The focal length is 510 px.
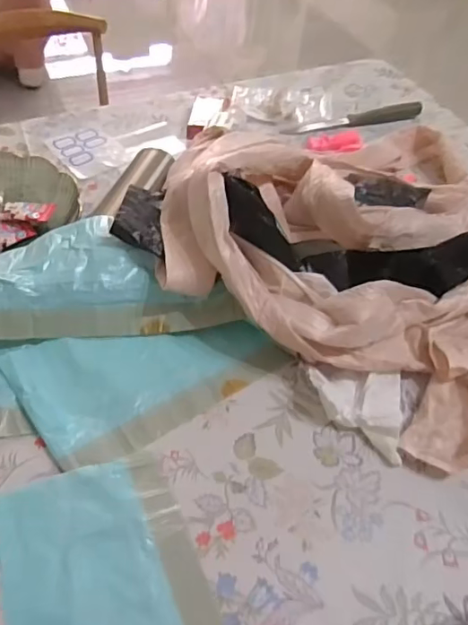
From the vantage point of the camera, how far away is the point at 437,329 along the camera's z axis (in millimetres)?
522

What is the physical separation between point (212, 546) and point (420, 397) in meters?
0.24

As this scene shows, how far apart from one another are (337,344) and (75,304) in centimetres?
24.8

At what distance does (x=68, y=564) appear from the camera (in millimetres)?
358

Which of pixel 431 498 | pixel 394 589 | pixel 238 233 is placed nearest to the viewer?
pixel 394 589

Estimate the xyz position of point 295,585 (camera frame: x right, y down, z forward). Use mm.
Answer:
(44, 203, 373)

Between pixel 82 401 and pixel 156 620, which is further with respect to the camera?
pixel 82 401

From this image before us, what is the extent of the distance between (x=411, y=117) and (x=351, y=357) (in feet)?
1.67

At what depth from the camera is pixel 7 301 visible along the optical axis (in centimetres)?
46.8

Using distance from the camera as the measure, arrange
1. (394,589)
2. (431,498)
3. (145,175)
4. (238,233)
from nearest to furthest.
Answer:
(394,589), (431,498), (238,233), (145,175)

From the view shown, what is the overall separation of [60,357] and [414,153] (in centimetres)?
58.5

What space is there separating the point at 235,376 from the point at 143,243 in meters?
0.16

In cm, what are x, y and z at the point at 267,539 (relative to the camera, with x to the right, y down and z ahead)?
(2.4, 17.9, 39.3)

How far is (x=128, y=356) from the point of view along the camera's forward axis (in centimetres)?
48.6

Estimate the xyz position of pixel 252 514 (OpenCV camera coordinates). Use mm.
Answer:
(13, 164, 405)

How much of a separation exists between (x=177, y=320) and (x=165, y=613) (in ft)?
0.88

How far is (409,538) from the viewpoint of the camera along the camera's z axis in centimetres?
40.7

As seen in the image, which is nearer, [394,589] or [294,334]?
[394,589]

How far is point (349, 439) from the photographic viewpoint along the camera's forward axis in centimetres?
46.2

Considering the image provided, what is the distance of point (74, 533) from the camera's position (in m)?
0.37

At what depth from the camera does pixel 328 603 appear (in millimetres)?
367

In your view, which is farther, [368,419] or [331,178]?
[331,178]

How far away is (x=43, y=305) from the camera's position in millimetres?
472
